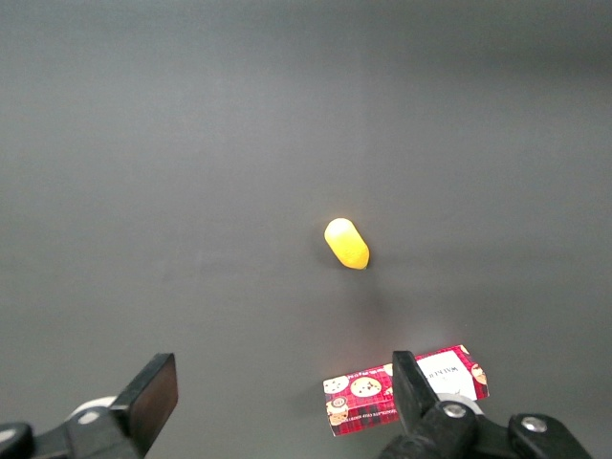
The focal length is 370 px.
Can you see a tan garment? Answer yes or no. no
